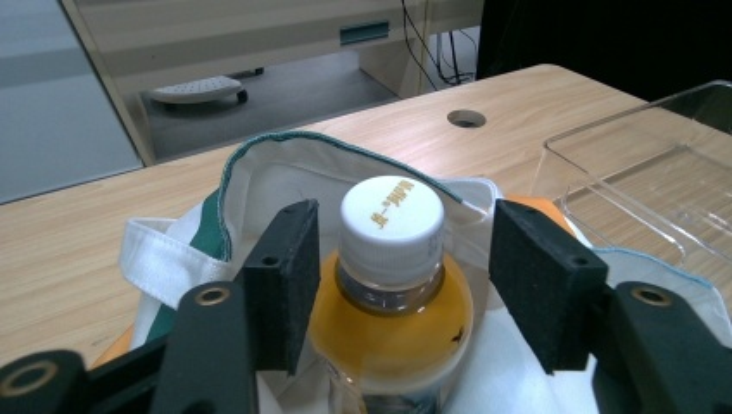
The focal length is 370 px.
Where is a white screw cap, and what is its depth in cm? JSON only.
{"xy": [392, 211], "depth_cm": 9.9}
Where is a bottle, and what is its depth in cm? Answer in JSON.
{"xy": [392, 309], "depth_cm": 11.1}
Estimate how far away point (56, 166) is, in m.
1.185
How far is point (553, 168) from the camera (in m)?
0.286
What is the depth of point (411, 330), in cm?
11.2
